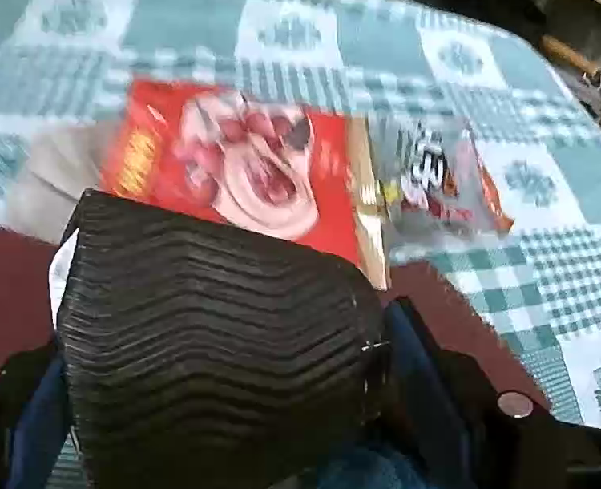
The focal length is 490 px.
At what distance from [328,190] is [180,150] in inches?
2.24

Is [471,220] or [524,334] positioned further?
[471,220]

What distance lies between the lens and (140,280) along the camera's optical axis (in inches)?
4.08

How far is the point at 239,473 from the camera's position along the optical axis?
0.328ft

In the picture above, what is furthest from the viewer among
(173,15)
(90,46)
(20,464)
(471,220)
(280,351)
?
(173,15)

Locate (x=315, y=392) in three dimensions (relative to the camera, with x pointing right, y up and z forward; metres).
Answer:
(0.004, -0.033, 0.106)

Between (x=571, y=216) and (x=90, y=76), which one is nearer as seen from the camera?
(x=90, y=76)

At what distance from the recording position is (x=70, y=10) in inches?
11.82

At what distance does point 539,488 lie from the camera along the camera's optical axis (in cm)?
6.1

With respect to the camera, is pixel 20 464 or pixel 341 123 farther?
pixel 341 123

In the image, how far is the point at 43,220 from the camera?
0.585ft

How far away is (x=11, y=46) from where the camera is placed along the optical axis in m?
0.268

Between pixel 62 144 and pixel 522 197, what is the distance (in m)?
0.270

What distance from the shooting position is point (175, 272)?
108mm

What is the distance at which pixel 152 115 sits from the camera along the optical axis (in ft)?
0.511

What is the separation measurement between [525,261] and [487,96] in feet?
0.565

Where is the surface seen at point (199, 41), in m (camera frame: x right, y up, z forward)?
(-0.068, 0.139, 0.316)

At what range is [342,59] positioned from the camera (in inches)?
13.71

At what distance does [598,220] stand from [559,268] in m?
0.077

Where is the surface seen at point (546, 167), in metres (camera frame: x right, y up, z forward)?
(0.184, 0.051, 0.333)

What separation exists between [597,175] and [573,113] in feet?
0.288

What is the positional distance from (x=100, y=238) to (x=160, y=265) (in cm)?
1.6

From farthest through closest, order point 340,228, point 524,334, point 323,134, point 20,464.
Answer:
point 524,334 > point 323,134 > point 340,228 > point 20,464
